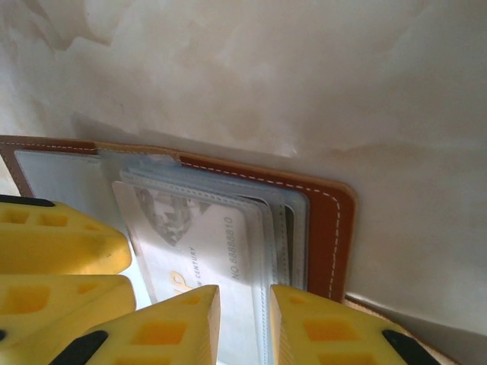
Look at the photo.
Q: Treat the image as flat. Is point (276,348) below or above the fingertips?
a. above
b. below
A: b. below
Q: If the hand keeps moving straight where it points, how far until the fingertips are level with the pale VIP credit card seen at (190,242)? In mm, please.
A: 13 mm
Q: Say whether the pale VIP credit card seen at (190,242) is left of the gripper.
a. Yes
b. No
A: a. Yes
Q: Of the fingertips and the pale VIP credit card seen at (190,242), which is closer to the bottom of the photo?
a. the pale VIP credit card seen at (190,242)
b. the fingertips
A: b. the fingertips
